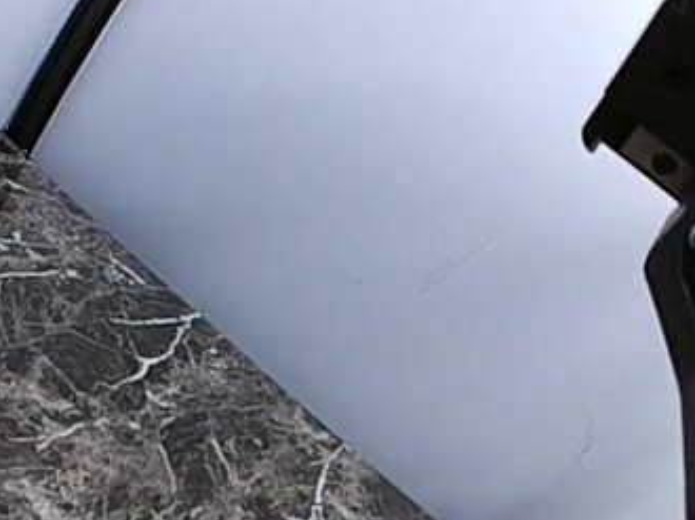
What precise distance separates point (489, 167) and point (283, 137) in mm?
199

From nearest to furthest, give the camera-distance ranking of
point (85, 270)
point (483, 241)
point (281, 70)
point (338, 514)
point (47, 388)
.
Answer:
point (47, 388)
point (338, 514)
point (85, 270)
point (483, 241)
point (281, 70)

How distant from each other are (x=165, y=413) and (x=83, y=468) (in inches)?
4.05

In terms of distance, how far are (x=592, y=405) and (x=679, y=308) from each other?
1.792 ft

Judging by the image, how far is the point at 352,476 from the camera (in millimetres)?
571

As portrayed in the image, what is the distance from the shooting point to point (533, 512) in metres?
0.649

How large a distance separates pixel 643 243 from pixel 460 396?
0.721ft

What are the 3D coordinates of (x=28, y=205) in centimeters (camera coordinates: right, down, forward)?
(-28.1, -5.2, 59.7)

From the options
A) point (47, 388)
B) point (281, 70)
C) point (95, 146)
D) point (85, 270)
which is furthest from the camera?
point (95, 146)

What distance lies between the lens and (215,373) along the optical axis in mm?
570

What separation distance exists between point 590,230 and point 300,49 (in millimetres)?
319

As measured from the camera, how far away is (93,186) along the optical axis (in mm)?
759

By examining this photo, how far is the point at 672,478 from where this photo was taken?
606mm

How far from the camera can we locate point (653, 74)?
0.430 ft

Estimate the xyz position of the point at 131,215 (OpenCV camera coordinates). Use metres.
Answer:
(-0.229, -0.049, 0.747)

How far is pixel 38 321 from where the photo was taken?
47.0cm

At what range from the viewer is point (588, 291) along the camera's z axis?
620mm

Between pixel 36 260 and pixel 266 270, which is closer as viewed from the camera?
pixel 36 260

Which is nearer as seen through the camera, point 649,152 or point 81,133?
point 649,152

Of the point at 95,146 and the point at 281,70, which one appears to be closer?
the point at 281,70

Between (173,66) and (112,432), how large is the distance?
1.401ft

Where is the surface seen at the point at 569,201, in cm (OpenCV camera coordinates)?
(19.6, -5.4, 61.8)

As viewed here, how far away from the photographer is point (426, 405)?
0.672m
